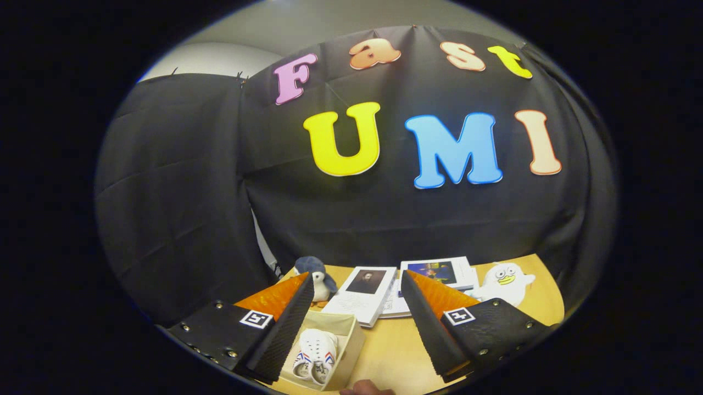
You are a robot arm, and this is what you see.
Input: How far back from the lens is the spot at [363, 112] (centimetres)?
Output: About 62.7 cm.
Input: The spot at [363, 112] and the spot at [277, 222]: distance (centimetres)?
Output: My estimate is 75.6 cm.
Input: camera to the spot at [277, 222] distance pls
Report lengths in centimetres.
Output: The camera is 91.2 cm from the spot at [277, 222].
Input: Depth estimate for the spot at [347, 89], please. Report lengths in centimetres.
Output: 62.1 cm or so.
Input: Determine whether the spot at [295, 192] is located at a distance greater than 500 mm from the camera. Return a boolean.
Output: True
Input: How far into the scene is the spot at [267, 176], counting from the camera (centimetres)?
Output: Around 86.9 cm.
